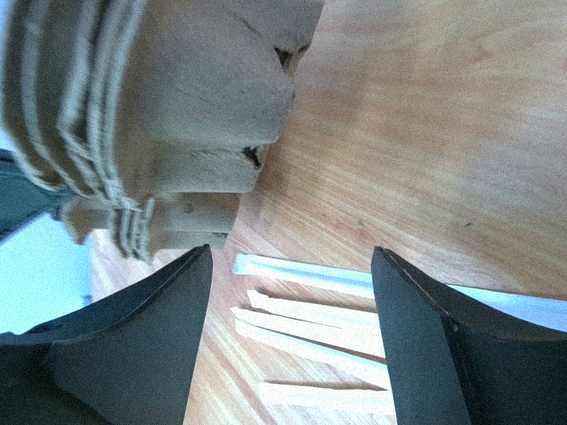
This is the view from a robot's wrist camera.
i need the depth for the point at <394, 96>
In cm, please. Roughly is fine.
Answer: About 17 centimeters.
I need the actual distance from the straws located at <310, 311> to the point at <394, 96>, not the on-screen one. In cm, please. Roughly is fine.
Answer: About 13 centimeters.
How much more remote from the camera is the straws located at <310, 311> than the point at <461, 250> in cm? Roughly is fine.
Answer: About 8 centimeters.
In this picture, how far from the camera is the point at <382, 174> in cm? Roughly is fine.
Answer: About 18 centimeters.
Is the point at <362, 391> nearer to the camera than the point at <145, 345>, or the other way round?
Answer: The point at <145, 345>.
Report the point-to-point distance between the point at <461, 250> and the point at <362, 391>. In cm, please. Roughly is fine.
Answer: About 10 centimeters.
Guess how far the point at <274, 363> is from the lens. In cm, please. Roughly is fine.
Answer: About 27 centimeters.
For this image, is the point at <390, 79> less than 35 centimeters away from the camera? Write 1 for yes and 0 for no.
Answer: 1
